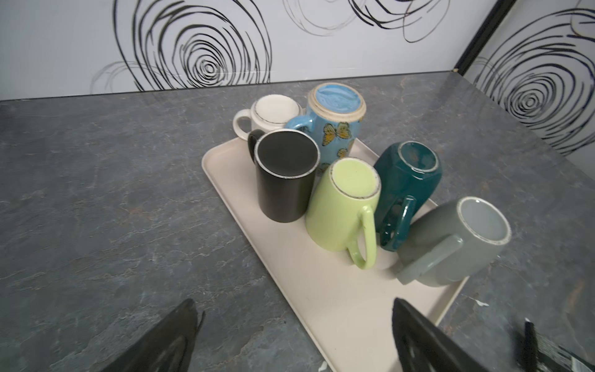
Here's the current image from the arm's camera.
If the camera pans right, does the teal mug at (407, 166) leave the frame earlier or later than whatever is at the centre right now?
later
If the arm must grab whichever item is horizontally nearer the left edge of the image, which does it take, the teal mug at (407, 166) or the black mug at (284, 150)?
the black mug
